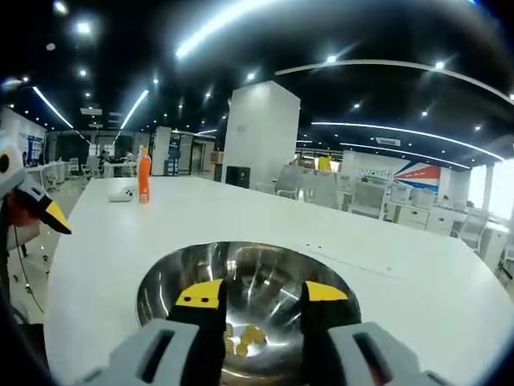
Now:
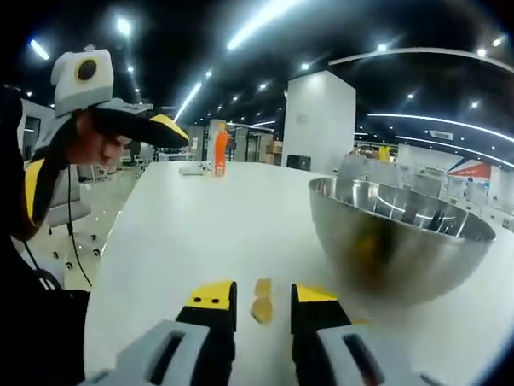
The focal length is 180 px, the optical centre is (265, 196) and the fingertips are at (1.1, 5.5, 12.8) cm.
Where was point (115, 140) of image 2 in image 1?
[33, 214]
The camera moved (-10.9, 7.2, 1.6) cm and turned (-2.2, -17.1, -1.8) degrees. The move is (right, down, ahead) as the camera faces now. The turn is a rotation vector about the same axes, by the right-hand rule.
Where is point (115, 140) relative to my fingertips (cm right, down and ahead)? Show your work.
Same point in image 1: (33, 214)
Lens distortion: too large to triangulate
Depth by eye ≈ 15.0 cm
Right of the camera ≈ -17.8 cm
Down from the camera ≈ -6.7 cm
From the fingertips = (right, down, depth) - fingertips = (-17.8, -6.7, 15.0) - (1.1, 5.5, 12.8) = (-18.9, -12.2, 2.2) cm
Between the fingers? no
